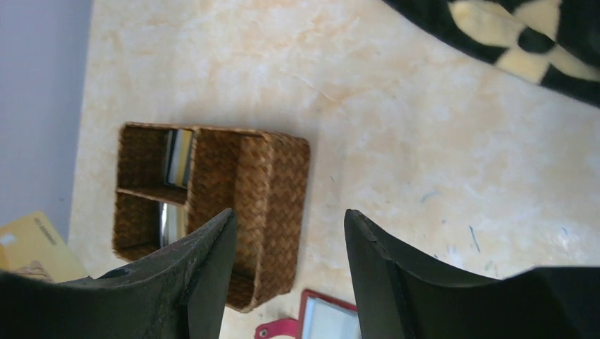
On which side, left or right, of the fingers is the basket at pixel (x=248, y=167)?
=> Left
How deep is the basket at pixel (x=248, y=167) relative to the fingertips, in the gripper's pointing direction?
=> About 18.9 cm
